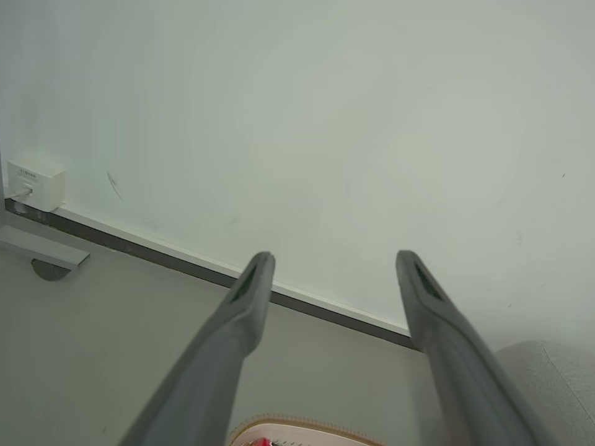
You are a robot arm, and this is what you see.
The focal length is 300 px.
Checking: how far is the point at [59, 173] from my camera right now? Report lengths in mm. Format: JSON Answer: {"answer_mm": 670}
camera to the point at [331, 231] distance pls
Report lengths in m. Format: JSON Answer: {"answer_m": 0.699}
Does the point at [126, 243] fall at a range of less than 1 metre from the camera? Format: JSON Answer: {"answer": true}
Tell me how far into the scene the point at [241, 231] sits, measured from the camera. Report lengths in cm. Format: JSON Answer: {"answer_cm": 72.0}
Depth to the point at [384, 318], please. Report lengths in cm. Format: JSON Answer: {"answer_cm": 81.2}
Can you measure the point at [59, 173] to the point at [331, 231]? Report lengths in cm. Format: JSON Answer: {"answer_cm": 58.9}
